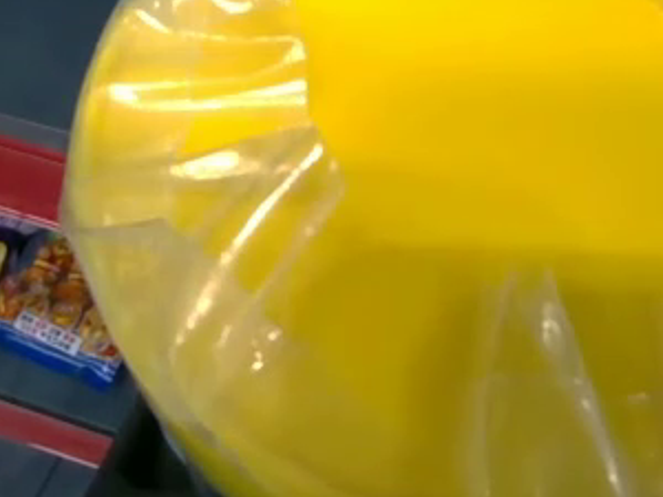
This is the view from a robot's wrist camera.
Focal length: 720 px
Between point (80, 383) and point (43, 168), the one more in the foreground is point (43, 168).
Seen from the camera, point (29, 334) lies at a depth of 70.6 centimeters.
Along the camera's viewing axis, point (56, 356) is 69.8 centimeters out.
